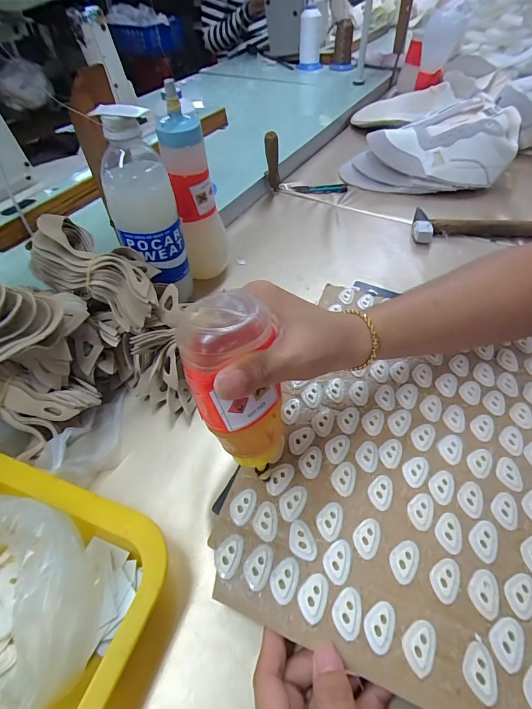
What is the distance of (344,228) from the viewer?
1.831 feet

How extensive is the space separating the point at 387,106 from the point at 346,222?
46.8cm

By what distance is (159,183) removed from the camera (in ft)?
1.137

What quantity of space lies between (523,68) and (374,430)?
1268 millimetres

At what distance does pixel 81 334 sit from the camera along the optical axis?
0.343m

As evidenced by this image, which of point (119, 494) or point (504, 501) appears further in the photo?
point (119, 494)

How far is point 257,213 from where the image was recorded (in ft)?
1.946

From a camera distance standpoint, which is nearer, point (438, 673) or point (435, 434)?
point (438, 673)

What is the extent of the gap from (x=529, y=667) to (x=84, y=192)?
2.229ft

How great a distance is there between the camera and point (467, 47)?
1.052 m

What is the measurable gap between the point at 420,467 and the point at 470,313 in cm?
12.5

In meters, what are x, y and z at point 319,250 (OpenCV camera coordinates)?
(0.075, -0.146, 0.517)

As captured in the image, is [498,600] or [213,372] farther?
[498,600]

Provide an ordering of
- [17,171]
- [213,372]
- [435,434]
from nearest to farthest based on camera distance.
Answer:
[213,372], [435,434], [17,171]

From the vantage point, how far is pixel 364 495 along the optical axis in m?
0.270

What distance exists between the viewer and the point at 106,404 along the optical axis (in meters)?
0.355

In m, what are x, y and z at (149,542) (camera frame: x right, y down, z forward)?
(-0.076, 0.123, 0.239)

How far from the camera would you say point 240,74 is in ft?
3.334

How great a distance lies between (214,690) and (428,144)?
0.721 m

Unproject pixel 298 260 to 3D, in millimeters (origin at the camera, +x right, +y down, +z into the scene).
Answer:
(44, -130, 504)

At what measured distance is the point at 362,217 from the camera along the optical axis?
0.579m

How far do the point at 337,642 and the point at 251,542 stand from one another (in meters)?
0.075

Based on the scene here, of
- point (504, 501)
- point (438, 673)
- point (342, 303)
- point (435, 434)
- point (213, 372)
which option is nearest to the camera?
point (213, 372)
